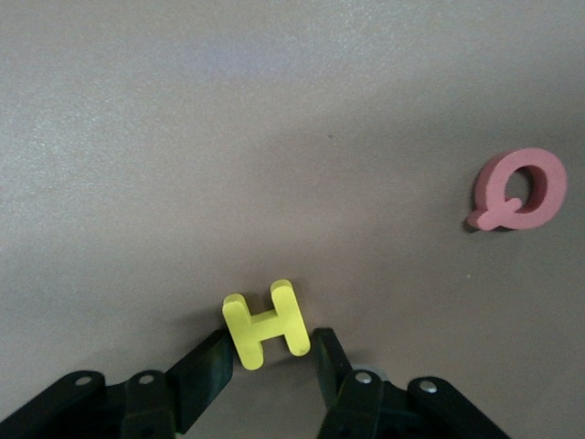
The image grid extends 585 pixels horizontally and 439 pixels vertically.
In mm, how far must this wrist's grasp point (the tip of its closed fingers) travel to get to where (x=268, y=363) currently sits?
13

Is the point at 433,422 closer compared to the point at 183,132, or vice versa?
the point at 433,422

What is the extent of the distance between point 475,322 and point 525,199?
0.182ft

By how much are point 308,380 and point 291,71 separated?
0.413 ft

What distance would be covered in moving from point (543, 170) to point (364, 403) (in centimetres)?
11.1

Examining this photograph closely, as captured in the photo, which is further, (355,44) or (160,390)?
(355,44)

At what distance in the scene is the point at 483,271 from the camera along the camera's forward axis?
0.148 metres

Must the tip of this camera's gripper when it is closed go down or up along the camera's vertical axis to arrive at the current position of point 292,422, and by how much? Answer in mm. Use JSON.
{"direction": "down", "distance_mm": 27}

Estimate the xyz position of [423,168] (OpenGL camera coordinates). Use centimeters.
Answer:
(5.0, 2.1, -13.7)

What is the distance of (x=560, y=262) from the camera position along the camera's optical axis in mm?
149

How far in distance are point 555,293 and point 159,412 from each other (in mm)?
161

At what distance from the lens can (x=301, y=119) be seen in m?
0.131

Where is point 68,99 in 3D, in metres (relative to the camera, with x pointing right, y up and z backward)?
(-0.081, 0.044, -0.125)

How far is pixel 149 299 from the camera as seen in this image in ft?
0.465

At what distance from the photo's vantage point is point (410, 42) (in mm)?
127

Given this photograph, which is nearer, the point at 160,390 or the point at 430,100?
the point at 160,390

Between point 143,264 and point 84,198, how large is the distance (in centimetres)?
3.3

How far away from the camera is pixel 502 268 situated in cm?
14.8

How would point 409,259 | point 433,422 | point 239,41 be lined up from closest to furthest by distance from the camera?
1. point 433,422
2. point 239,41
3. point 409,259

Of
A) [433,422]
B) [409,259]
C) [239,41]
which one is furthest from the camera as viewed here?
[409,259]

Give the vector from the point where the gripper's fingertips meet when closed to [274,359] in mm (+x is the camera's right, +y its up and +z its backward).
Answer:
(2, 4, 13)

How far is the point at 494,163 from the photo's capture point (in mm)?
136

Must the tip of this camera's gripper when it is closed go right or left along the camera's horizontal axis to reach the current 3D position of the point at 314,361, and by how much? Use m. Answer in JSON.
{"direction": "right", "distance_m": 0.019}

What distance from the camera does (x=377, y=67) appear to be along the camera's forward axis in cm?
12.8

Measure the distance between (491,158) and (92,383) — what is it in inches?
6.28

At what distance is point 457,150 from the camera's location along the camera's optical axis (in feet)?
0.447

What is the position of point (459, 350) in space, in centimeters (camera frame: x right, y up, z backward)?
(7.2, -5.6, -15.5)
